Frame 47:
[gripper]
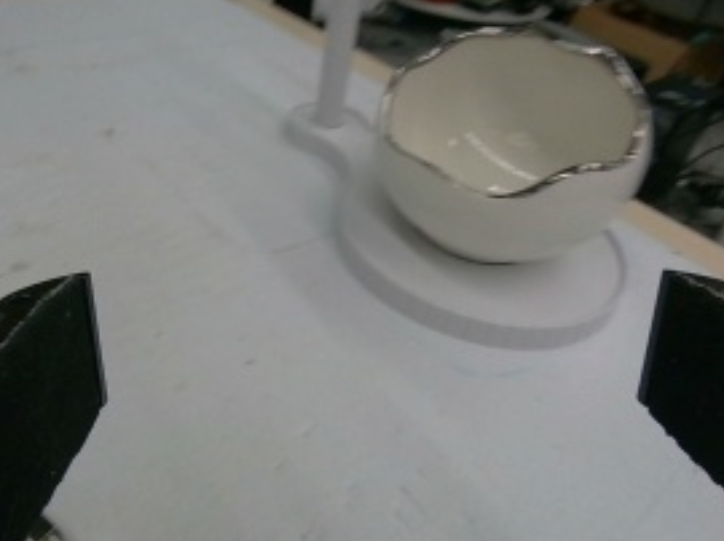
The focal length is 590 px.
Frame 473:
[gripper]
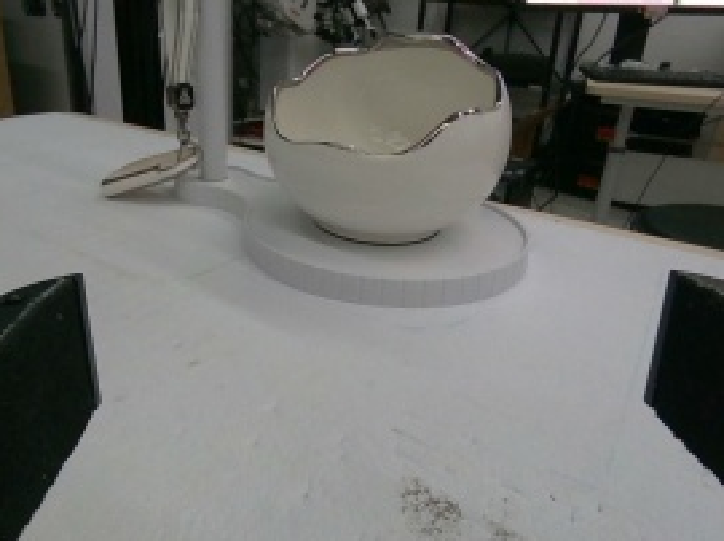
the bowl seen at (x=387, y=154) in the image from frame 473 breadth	4.8 inches
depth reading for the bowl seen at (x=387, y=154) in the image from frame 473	10.6 inches
